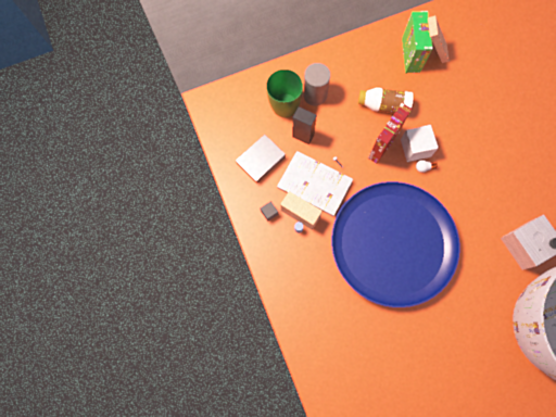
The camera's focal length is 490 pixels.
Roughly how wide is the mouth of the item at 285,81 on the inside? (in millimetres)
71 mm
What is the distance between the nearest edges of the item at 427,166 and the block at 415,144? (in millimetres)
8 mm
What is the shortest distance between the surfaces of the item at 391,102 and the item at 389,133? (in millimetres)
22 mm
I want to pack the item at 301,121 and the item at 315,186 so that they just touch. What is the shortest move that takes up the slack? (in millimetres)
28 mm
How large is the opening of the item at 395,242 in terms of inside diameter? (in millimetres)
241 mm
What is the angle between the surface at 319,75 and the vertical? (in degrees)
90 degrees
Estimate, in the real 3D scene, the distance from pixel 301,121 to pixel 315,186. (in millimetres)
137 mm
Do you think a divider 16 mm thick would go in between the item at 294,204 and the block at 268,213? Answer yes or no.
no
